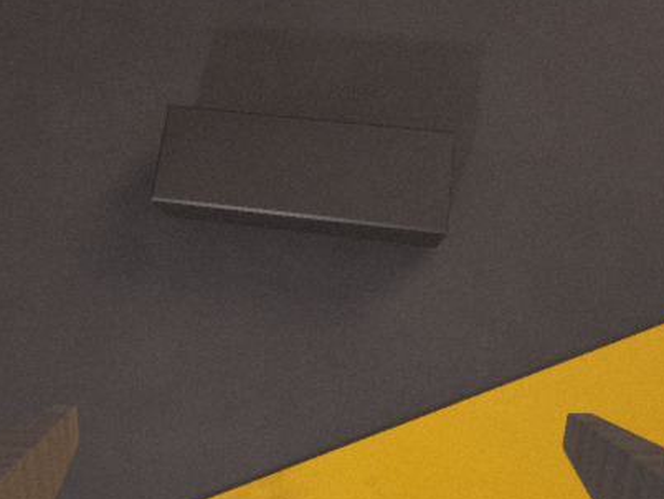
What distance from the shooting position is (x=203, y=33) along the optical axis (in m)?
0.240

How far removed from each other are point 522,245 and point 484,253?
14 millimetres

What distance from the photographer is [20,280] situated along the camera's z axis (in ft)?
0.722

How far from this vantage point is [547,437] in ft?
0.676

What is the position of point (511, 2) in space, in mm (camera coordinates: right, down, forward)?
(72, -100, 241)

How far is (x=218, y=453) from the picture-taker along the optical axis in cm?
20.7

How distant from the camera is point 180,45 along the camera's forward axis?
0.240 m

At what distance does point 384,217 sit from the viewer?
19.8cm

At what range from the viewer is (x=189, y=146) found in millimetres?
204

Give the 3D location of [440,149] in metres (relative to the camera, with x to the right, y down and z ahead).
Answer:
(0.036, -0.034, 0.203)

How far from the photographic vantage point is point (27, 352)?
0.215 m

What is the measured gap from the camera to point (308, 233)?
0.223 meters

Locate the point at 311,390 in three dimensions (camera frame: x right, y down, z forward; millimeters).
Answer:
(-8, 51, 211)
